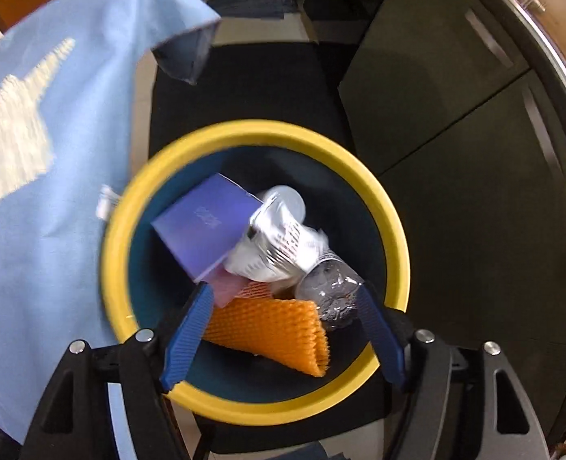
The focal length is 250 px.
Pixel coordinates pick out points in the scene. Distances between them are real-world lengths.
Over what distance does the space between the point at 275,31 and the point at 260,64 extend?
29.1 cm

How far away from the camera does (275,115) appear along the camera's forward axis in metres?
0.864

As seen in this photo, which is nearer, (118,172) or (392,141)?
(118,172)

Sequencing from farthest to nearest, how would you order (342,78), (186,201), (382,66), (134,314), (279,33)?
1. (279,33)
2. (342,78)
3. (382,66)
4. (186,201)
5. (134,314)

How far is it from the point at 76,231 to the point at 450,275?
1.983 ft

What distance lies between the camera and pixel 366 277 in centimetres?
21.0

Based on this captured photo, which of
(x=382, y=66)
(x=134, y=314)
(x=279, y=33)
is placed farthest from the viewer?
(x=279, y=33)

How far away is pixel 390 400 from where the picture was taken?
30.81 inches

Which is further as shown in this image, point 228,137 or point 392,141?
point 392,141

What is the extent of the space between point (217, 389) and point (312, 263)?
0.128 m

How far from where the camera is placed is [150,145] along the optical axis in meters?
0.796

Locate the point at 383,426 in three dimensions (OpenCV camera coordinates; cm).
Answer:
(46.3, 91.5, 81.7)

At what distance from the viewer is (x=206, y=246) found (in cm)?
16.6

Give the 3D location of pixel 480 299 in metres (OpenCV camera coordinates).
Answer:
(0.382, 0.137, 0.358)

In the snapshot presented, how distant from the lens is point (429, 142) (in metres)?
0.450

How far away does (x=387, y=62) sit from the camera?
1.637ft

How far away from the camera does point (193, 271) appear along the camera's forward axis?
155 millimetres

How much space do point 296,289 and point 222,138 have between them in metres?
0.125

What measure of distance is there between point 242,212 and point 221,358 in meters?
0.147

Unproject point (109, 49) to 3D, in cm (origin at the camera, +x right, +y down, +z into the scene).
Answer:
(-14.0, -14.3, 12.2)

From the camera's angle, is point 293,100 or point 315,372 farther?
point 293,100

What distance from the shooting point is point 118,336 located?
138 mm

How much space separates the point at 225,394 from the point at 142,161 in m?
0.876
